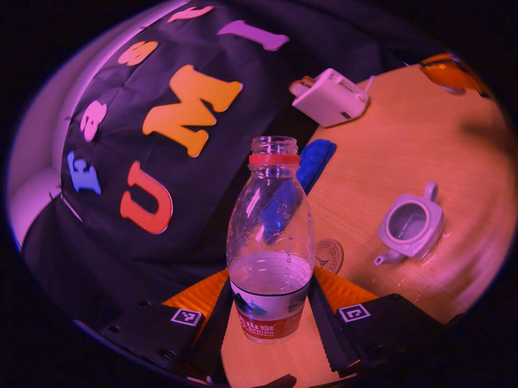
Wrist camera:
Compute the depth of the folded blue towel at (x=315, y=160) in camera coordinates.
~42.6 cm.

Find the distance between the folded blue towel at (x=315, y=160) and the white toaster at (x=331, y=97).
~19.9 cm.

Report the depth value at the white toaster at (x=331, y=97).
~33.7 cm.

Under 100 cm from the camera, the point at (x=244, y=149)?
Yes.

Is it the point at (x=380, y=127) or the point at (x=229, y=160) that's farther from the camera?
The point at (x=229, y=160).

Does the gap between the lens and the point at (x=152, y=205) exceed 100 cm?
No.

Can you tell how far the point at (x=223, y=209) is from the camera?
~59.4 cm.

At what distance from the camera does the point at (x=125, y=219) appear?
~58.6 cm.

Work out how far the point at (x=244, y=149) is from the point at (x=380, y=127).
~41.1 cm.

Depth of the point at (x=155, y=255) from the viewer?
~61.4 cm.

